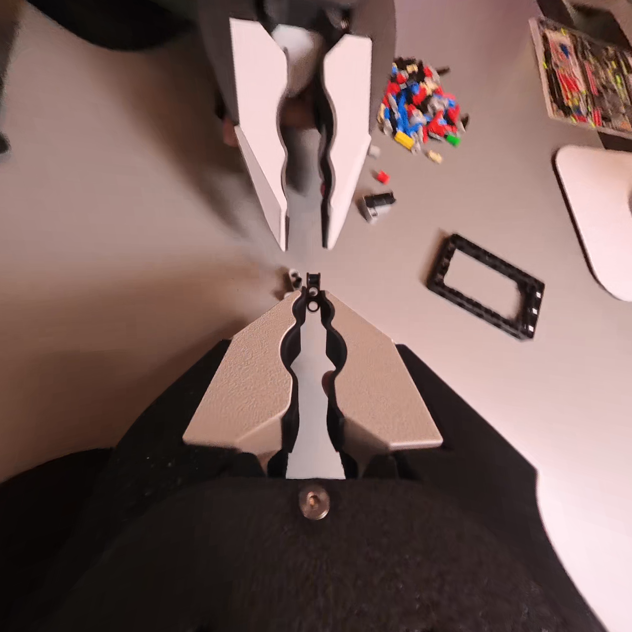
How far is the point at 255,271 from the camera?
0.616 feet

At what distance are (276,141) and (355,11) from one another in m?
0.070

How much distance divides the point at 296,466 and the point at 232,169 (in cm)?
21.7

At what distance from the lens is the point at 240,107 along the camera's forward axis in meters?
0.129

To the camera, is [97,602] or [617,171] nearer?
[97,602]

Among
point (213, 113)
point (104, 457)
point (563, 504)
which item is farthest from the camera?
point (213, 113)

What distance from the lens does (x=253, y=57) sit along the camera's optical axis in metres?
0.125

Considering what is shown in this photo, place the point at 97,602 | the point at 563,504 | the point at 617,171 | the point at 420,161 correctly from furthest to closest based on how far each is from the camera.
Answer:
the point at 617,171, the point at 420,161, the point at 563,504, the point at 97,602

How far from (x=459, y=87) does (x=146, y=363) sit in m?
0.391

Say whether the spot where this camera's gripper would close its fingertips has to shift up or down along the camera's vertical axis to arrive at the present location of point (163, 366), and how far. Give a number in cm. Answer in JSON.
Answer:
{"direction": "down", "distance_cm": 4.5}

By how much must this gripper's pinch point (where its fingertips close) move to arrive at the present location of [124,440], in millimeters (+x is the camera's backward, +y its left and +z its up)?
(89, 46, -44)

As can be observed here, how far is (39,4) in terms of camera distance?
0.211 m

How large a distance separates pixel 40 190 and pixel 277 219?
0.548 ft

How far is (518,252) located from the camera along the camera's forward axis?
0.233m

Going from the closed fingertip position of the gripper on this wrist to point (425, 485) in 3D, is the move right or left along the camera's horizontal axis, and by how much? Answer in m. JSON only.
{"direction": "right", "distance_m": 0.021}

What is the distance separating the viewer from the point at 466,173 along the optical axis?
249mm

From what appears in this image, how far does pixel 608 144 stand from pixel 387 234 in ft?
1.009

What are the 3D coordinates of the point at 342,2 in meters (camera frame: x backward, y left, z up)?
(-0.124, -0.012, 0.146)

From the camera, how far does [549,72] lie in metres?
0.316

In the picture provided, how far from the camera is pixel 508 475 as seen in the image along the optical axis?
2.26 inches

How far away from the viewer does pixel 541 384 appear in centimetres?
20.1

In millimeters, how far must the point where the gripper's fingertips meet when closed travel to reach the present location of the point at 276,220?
46

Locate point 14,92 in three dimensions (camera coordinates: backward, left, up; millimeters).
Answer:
(-193, 219, 162)

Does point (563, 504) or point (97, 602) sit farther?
point (563, 504)

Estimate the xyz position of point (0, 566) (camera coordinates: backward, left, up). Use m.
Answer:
(-0.111, 0.132, -0.105)

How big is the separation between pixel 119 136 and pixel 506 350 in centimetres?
33.4

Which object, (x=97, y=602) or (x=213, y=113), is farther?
(x=213, y=113)
